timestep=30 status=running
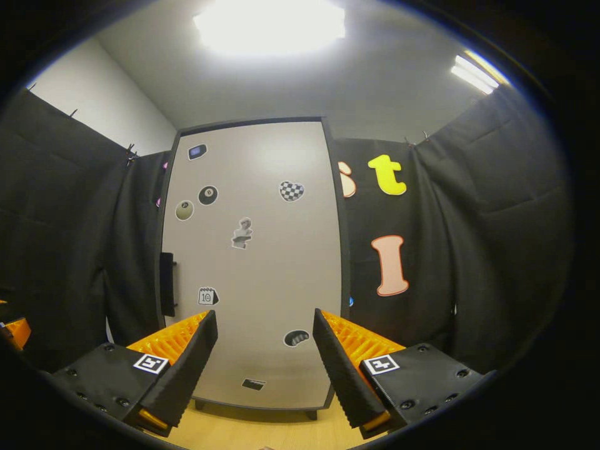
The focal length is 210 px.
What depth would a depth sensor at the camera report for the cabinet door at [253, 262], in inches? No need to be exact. 14 in
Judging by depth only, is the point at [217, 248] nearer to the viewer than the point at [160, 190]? yes
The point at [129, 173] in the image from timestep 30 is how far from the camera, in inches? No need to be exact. 33 in
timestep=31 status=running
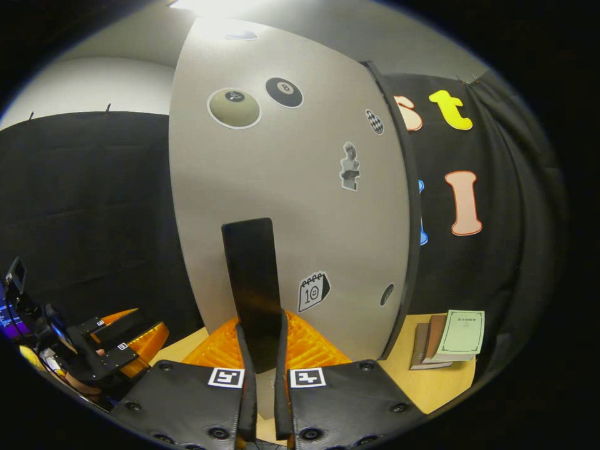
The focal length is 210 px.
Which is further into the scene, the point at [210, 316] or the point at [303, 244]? the point at [303, 244]
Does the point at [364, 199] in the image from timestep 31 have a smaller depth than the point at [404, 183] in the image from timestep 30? yes
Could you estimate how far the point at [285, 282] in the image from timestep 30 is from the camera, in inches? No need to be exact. 13 in
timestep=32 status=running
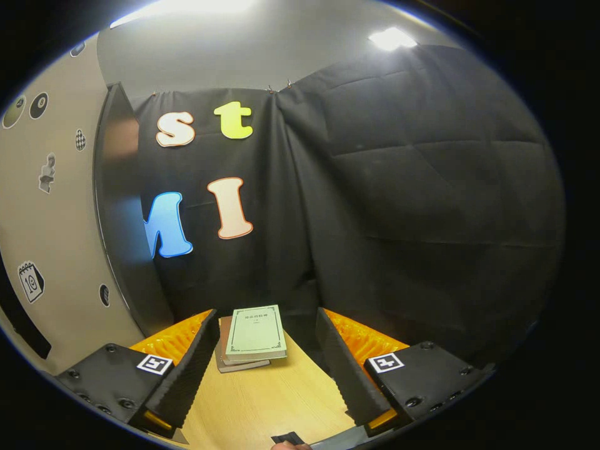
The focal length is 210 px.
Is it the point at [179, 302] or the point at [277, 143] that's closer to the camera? the point at [179, 302]
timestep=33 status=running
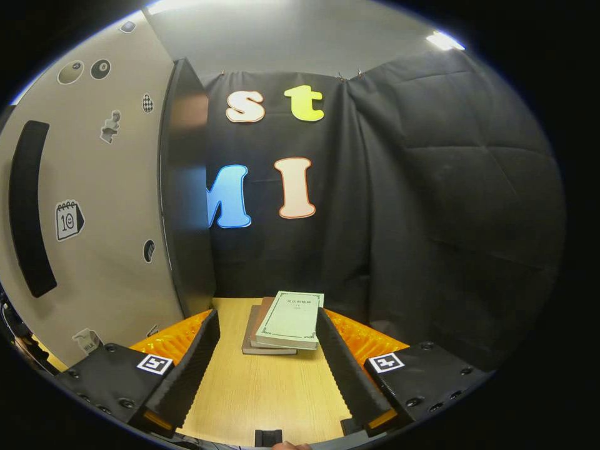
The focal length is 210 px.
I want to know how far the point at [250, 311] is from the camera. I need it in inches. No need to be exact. 26 in
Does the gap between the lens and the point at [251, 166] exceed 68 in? no
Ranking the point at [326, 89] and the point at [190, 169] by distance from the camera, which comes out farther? the point at [326, 89]
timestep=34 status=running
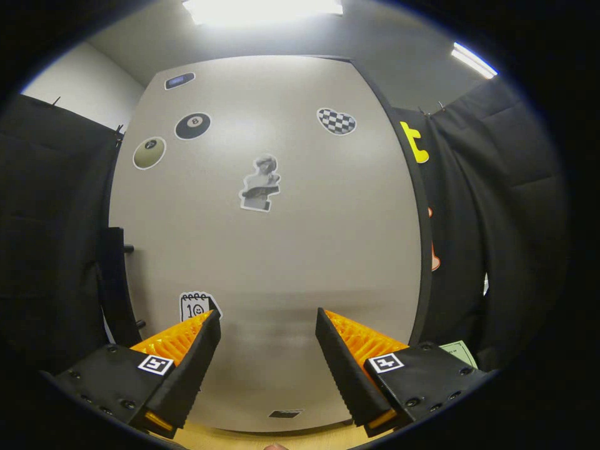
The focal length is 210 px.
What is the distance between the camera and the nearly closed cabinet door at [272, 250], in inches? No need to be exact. 7 in
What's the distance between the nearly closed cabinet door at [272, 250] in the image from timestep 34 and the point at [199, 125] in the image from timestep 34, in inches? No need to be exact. 8 in
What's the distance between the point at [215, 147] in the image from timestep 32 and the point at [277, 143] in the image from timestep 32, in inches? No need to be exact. 11 in
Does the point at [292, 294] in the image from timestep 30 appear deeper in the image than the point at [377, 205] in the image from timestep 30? no
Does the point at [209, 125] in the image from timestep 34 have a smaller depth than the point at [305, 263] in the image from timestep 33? yes
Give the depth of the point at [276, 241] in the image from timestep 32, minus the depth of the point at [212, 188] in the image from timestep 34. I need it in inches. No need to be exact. 26 in
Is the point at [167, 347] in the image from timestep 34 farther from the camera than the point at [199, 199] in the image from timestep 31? no
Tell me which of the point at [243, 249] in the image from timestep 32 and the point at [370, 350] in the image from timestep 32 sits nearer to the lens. the point at [370, 350] in the image from timestep 32
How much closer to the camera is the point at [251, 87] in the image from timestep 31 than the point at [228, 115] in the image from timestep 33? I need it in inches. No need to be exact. 24 in
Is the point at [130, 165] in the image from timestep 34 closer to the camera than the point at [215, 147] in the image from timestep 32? yes
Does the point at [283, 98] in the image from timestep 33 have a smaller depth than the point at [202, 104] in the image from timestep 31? no
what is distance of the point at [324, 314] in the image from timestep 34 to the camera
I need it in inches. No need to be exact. 5 in
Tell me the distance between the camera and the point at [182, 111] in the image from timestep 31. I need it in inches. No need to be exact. 4 in
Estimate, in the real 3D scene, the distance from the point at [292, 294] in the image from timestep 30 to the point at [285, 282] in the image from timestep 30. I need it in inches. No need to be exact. 1 in
